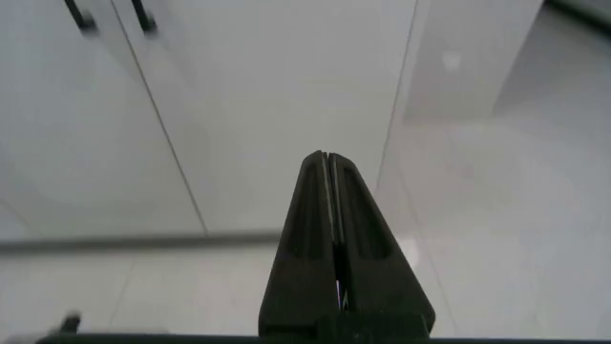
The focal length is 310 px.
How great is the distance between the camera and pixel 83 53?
1.489ft

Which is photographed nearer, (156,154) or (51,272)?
(156,154)

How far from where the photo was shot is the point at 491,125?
44.03 inches

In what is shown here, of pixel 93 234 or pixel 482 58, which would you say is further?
pixel 482 58

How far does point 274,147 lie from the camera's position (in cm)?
61.1

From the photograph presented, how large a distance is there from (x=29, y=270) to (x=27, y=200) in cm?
23.7

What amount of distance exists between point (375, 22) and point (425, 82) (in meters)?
0.718

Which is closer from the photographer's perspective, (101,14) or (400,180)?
(101,14)

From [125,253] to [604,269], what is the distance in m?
1.210

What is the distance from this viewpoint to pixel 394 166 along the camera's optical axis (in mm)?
1006

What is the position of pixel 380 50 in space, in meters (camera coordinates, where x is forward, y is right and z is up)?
(0.477, 0.119, 0.180)

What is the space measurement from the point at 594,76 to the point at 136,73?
169.4 centimetres

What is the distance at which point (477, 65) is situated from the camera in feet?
3.433

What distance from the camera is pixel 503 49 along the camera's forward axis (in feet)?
3.308

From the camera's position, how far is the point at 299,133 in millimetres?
588

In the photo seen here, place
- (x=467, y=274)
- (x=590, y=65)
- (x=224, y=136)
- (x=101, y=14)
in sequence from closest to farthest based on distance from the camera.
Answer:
1. (x=101, y=14)
2. (x=224, y=136)
3. (x=467, y=274)
4. (x=590, y=65)

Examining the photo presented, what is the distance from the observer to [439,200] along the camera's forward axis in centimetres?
91.0

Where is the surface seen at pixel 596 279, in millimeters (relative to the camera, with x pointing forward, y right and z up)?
(769, 727, -274)

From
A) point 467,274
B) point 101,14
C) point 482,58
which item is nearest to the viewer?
point 101,14

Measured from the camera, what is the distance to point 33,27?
0.425 meters

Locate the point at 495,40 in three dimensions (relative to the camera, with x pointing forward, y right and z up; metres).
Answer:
(0.987, 0.611, 0.405)

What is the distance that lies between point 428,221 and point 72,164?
33.28 inches

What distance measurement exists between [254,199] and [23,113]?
1.439 ft
